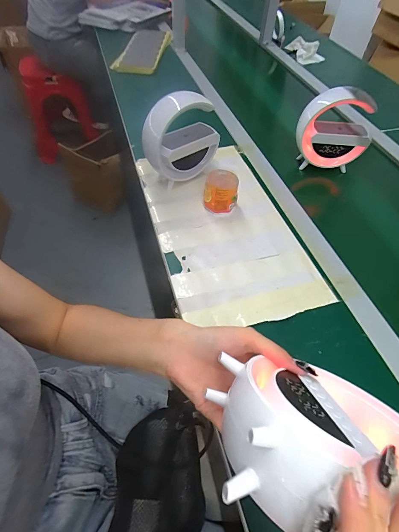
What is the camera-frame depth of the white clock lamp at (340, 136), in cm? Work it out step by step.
Opposite edges: (343, 86), (343, 173)
Actual size across the line of sight ≈ 18.4 cm
Size in pixels = 173 - 86 = 87 px
Focal length ≈ 300 px
Distance = focal length · actual size / size in pixels = 300 · 18.4 / 87 = 63.4 cm
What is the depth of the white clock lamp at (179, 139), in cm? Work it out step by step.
Opposite edges: (171, 92), (171, 188)
Actual size across the line of sight ≈ 18.5 cm
Size in pixels = 188 - 92 = 96 px
Distance = focal length · actual size / size in pixels = 300 · 18.5 / 96 = 57.8 cm
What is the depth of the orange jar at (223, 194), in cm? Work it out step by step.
Opposite edges: (220, 169), (220, 214)
Actual size across the line of sight ≈ 8.5 cm
Size in pixels = 214 - 169 = 45 px
Distance = focal length · actual size / size in pixels = 300 · 8.5 / 45 = 56.7 cm
